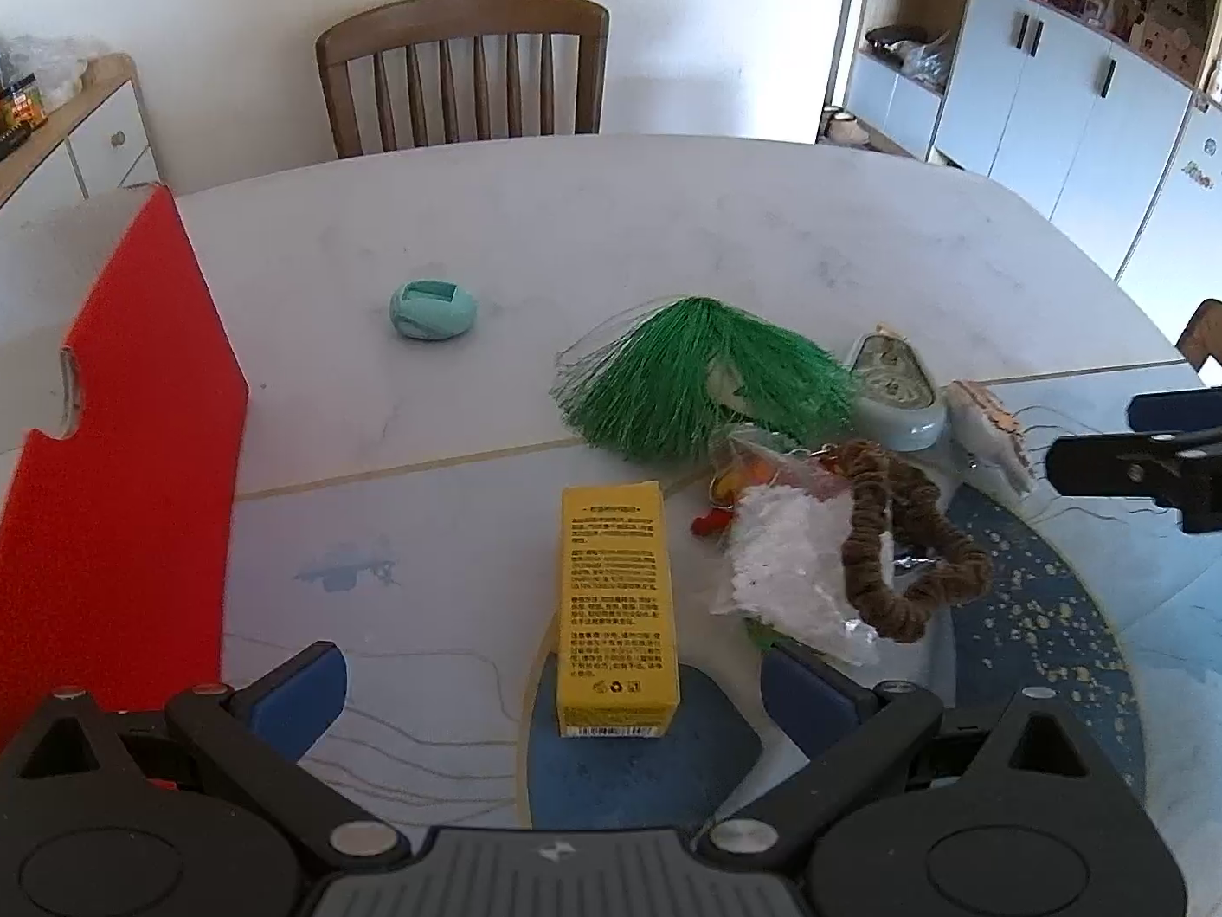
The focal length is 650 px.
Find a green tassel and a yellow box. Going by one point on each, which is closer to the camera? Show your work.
Green tassel: at (692, 384), depth ≈ 22.7 cm
Yellow box: at (619, 609), depth ≈ 17.5 cm
Compare the depths: 17.5 < 22.7
Closer: yellow box
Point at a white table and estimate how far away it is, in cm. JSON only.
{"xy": [649, 210], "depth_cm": 37.0}
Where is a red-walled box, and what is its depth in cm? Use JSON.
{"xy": [121, 470], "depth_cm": 14.7}
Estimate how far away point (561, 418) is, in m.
0.26
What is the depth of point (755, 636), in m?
0.20
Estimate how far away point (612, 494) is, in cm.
19.9
